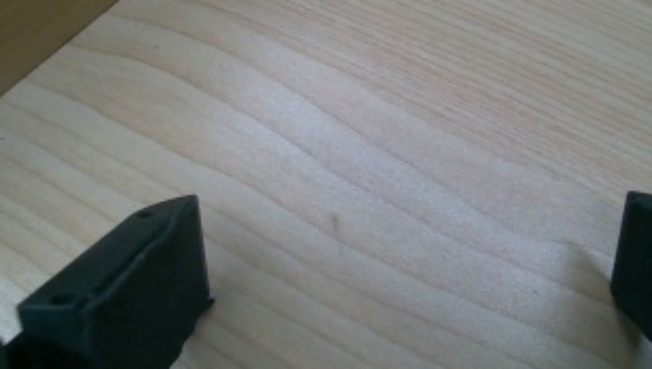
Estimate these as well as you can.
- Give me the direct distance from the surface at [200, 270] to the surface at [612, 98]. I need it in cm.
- 11.1cm
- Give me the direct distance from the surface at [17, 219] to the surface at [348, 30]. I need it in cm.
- 9.7cm
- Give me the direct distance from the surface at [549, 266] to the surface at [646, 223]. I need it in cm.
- 2.8cm
